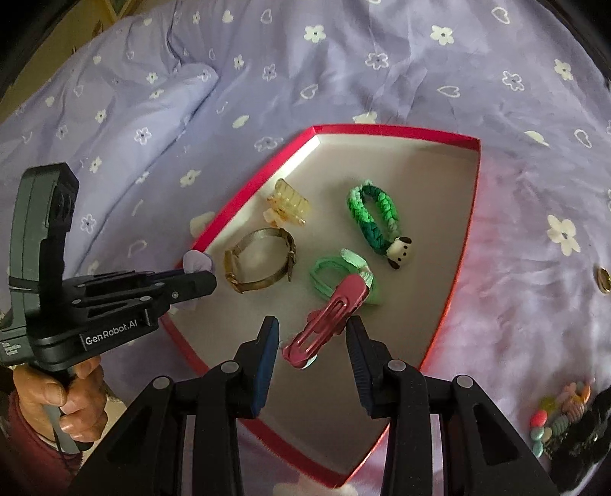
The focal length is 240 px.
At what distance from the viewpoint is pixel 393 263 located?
0.486 ft

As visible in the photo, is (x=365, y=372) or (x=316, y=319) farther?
(x=316, y=319)

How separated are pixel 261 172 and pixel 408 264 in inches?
7.13

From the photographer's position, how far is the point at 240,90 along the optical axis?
1.398 feet

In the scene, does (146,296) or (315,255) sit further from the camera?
(315,255)

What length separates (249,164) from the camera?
0.946 ft

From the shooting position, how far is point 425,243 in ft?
0.501

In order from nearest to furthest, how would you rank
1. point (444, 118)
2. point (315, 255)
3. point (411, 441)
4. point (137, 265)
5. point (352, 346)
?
1. point (411, 441)
2. point (352, 346)
3. point (315, 255)
4. point (444, 118)
5. point (137, 265)

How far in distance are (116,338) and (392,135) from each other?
0.957 feet

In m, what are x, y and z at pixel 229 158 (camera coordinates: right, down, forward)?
(-0.122, -0.156, 0.318)

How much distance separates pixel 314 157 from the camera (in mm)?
266

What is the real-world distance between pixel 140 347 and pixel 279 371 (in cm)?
15.2

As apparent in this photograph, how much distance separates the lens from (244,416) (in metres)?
0.065

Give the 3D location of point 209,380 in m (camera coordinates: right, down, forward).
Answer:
(-0.035, 0.041, 0.068)

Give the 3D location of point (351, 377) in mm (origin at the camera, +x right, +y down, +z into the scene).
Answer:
(24, 66, 122)

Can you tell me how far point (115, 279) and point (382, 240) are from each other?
20.5 cm

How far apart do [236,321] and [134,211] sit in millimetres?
362

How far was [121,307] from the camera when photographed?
0.092m

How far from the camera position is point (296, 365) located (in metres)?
0.112

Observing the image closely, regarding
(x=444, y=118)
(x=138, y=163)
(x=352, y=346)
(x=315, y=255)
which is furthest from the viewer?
(x=138, y=163)

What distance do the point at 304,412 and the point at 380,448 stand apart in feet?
0.162

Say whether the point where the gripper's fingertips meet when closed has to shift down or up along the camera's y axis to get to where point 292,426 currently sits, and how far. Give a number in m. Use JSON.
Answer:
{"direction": "down", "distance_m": 0.061}

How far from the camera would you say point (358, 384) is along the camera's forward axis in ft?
0.280

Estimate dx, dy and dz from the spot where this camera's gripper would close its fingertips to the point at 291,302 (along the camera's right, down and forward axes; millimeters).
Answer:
(-14, -8, 35)

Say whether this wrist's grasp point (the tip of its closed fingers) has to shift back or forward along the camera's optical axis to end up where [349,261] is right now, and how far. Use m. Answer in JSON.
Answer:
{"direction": "forward", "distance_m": 0.019}

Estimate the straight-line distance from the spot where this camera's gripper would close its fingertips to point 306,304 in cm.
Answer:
3.1

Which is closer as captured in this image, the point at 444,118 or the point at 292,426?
the point at 292,426
